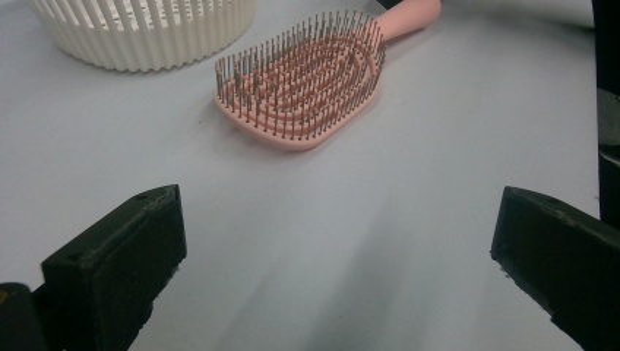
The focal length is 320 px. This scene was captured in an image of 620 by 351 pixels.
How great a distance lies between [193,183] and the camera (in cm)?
16.5

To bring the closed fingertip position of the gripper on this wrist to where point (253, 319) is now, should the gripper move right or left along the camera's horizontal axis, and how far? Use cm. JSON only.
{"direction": "left", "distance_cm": 3.3}

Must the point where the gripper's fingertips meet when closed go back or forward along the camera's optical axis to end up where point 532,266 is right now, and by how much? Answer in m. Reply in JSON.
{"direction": "back", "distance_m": 0.039}

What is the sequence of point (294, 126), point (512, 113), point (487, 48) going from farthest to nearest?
point (487, 48)
point (512, 113)
point (294, 126)

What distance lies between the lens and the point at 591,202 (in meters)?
0.191

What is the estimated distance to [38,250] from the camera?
0.135 metres

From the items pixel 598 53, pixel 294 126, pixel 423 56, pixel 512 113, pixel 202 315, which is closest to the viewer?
pixel 202 315

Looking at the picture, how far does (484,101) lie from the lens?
9.40 inches

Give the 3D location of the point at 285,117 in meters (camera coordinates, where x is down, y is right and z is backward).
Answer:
(-0.034, -0.014, -0.184)

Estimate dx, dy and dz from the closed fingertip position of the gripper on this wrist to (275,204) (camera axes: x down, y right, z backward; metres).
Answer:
(0.007, -0.027, -0.050)

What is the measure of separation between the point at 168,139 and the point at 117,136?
0.091 ft

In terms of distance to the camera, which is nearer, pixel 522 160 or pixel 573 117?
pixel 522 160

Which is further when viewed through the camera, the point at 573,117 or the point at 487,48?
the point at 487,48

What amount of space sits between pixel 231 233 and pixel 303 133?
7.0cm

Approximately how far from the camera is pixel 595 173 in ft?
0.678

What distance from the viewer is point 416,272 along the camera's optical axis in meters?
0.151

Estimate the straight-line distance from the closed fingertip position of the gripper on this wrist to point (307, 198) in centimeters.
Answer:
5.5

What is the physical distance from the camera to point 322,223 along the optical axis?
0.526ft

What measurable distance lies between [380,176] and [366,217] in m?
0.030

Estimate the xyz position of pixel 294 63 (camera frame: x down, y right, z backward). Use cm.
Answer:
(-7.6, -1.1, -21.5)

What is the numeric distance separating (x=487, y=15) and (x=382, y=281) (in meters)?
0.321

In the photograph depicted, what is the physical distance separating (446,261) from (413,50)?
0.189 meters

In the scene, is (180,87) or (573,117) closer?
(180,87)

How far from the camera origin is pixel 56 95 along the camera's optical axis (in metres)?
0.189

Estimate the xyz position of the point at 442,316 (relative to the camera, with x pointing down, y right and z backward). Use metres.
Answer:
(0.062, 0.059, -0.140)

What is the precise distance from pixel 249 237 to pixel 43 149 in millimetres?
120

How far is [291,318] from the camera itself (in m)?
0.132
